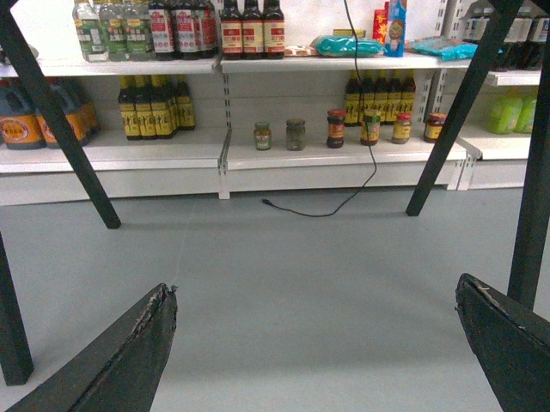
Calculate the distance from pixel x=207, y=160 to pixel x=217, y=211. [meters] Straight-line distance, pixel x=207, y=160 to pixel x=217, y=211: 0.19 meters.
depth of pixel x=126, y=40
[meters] Pixel x=126, y=40 appears at a camera distance of 1.15 meters.
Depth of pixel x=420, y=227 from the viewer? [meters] Measured from the camera, pixel x=420, y=227 is 1.18 meters away.
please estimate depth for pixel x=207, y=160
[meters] The distance between the lens and pixel x=207, y=160 is 1.25 meters.
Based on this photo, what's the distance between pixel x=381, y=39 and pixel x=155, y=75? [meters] Pixel x=381, y=39 and pixel x=155, y=75 are 0.90 meters apart.
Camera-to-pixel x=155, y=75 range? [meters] The depth of pixel x=155, y=75 is 1.33 meters.
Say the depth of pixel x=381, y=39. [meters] The estimated depth of pixel x=381, y=39 from the camera is 1.39 meters.
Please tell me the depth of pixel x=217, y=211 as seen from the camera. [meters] The photo places pixel x=217, y=211 at a depth of 1.27 meters.
